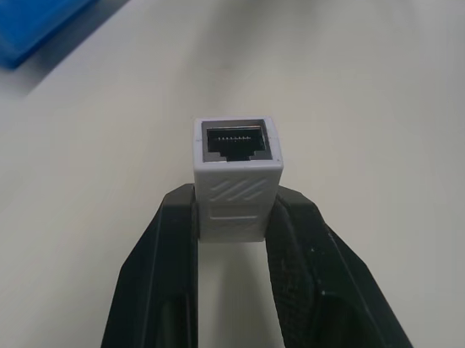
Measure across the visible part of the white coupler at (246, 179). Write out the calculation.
Actual size: about 2.0 cm
Edge pixels: (194, 181), (280, 179)
Size in pixels = sqrt((280 - 194)^2 + (181 - 179)^2) = 86 px
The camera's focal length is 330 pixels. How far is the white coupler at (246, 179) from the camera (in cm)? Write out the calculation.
Distance = focal length * actual size / size in pixels = 330 * 2.0 / 86 = 7.7 cm
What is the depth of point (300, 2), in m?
0.244
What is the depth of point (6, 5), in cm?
14.6
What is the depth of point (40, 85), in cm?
17.8
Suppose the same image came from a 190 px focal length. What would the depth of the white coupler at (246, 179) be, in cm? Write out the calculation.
Distance = focal length * actual size / size in pixels = 190 * 2.0 / 86 = 4.4 cm
